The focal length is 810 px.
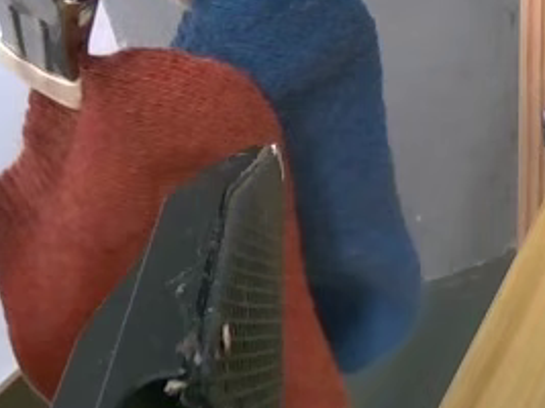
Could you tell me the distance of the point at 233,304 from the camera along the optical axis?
0.257 ft

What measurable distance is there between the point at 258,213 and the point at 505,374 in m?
0.226

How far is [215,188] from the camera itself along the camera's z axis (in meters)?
0.089

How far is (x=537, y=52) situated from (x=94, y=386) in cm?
41.8

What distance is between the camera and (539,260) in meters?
0.333

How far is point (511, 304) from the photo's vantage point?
0.315 metres

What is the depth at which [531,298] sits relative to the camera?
12.47 inches

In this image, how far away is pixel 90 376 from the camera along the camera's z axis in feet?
0.234

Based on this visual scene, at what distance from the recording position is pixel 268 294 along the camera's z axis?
0.093m

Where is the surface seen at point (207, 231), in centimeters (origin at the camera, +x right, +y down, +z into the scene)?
(-0.6, 0.3, 8.2)

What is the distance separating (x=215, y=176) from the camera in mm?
92

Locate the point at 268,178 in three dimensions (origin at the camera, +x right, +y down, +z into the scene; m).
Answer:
(0.000, -0.003, 0.101)
